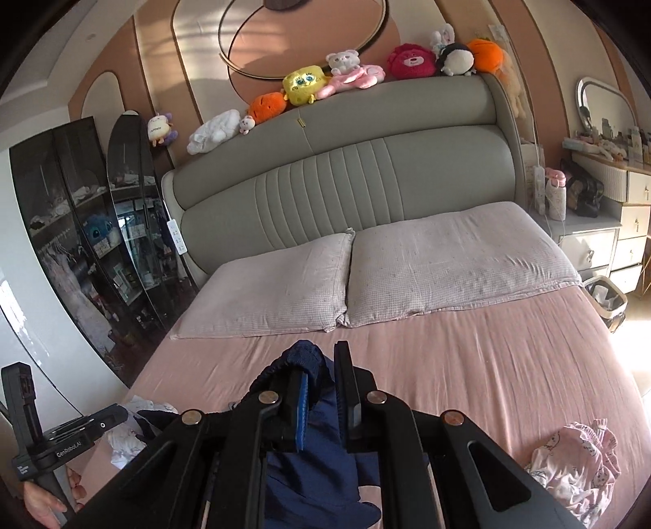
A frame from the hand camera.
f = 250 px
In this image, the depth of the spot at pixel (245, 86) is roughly 85.4 centimetres.
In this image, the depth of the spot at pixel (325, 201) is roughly 88.6 centimetres.
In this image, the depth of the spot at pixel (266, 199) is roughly 93.5 centimetres.
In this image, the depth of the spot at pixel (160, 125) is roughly 88.4 centimetres.
